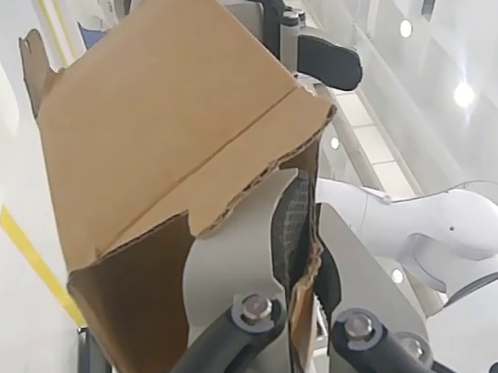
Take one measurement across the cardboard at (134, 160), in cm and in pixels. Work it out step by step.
Physical span ≈ 8.0 cm
Edges: (60, 243), (249, 33)
Span in the image = √((249 − 60)² + (243 − 33)²) = 283 px
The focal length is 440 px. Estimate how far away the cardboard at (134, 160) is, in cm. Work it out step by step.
Depth = focal length × physical span / span in the image = 440 × 8.0 / 283 = 12.4 cm
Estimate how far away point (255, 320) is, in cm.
8.6
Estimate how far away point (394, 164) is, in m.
6.158
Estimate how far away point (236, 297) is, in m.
0.090
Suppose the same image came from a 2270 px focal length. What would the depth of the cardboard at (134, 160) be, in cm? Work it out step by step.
Depth = focal length × physical span / span in the image = 2270 × 8.0 / 283 = 64.2 cm
